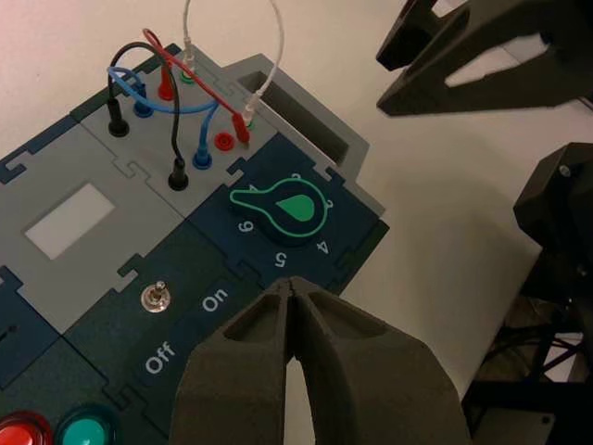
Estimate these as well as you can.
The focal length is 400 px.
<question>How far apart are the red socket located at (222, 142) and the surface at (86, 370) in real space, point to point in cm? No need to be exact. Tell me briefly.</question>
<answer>Approximately 17cm.</answer>
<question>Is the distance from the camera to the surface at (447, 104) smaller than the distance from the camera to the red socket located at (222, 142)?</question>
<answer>yes</answer>
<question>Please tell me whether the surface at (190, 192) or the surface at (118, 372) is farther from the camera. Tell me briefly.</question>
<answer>It's the surface at (190, 192).</answer>
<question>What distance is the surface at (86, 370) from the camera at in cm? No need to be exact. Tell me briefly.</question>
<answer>The depth is 21cm.</answer>
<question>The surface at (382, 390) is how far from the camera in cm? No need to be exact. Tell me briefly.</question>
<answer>I'd say 7cm.</answer>
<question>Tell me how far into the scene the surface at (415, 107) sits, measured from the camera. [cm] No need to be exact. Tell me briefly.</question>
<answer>Looks like 19cm.</answer>
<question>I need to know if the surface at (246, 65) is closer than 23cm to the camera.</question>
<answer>no</answer>
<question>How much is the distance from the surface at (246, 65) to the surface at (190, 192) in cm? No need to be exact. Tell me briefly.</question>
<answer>12cm</answer>
